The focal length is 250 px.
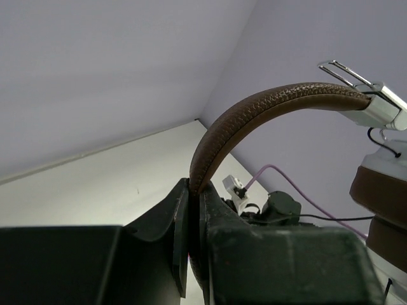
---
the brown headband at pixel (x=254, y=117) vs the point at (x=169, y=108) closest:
The brown headband at pixel (x=254, y=117).
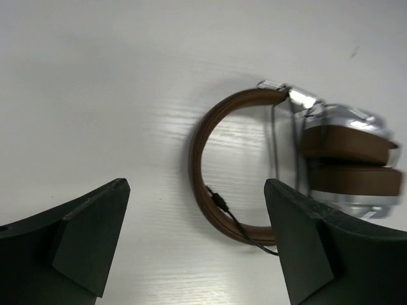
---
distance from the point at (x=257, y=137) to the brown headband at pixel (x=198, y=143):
0.070 m.
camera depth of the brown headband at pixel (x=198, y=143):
0.218 m.
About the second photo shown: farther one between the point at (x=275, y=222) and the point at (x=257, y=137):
The point at (x=257, y=137).
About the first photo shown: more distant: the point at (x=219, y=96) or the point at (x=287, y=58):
The point at (x=219, y=96).
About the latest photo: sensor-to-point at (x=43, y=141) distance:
0.207 m.
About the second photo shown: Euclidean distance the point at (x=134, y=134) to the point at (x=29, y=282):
0.166 m.
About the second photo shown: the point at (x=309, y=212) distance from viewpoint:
0.090 m.
